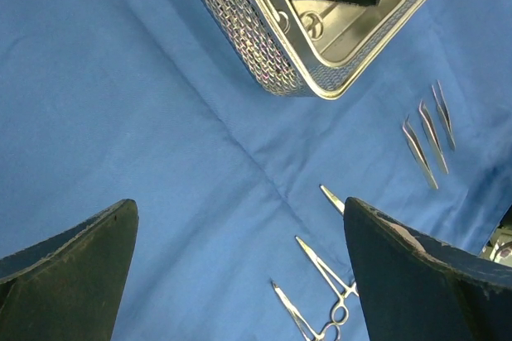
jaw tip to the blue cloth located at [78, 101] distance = 155 mm
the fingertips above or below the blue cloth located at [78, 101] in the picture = below
